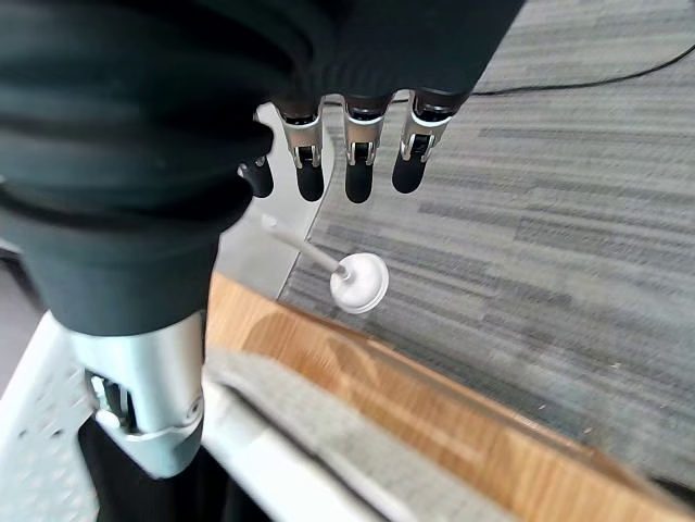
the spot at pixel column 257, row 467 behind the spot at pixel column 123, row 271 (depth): 7.7 cm
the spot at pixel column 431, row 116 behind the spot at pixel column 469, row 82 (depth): 4.6 cm
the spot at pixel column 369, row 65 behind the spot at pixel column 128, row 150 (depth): 3.2 cm
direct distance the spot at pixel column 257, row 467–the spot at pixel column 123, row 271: 10.7 cm
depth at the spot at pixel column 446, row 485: 13.9 cm
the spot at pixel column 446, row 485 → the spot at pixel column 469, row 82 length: 14.4 cm
